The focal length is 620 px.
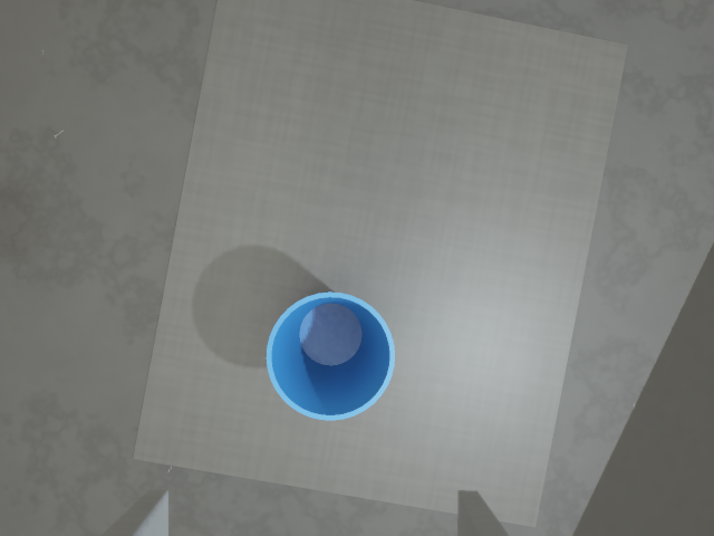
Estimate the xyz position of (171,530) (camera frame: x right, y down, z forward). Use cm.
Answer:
(-14.1, 19.9, 46.9)

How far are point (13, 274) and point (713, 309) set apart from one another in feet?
4.854

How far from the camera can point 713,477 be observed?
1.461 meters

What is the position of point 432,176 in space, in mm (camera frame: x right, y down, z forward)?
(57, -69, 471)

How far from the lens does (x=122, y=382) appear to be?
465 millimetres

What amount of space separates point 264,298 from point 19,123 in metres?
0.223

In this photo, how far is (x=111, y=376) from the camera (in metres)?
0.465

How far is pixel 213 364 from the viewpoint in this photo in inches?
18.37

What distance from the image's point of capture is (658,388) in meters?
1.451

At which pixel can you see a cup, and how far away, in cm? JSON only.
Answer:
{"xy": [330, 356], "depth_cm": 46.6}

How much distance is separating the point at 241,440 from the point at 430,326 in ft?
0.548

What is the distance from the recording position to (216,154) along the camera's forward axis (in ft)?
1.521

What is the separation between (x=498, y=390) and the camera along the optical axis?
476 millimetres

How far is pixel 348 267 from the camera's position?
18.49 inches

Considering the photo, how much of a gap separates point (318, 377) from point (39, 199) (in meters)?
0.247
